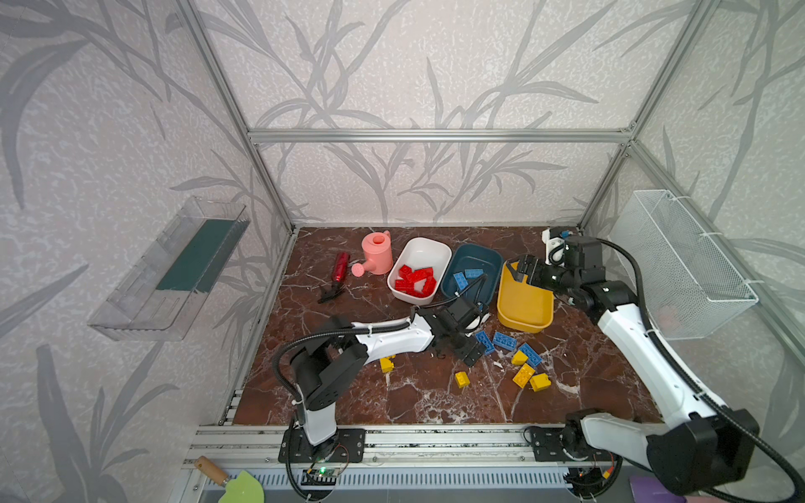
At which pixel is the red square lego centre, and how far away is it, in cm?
(405, 271), 103.9 cm
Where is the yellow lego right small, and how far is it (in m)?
(519, 358), 0.869 m
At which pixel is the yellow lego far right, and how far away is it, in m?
(541, 381), 0.830 m
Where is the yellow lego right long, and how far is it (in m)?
(522, 377), 0.849 m
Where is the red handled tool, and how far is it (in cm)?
(341, 262), 106.1 cm
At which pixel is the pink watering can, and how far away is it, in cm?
(377, 247), 101.3 cm
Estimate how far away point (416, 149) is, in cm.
102.2
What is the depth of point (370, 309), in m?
1.006
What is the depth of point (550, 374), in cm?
86.3
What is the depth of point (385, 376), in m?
0.861
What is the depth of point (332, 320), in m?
0.501
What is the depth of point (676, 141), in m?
0.828
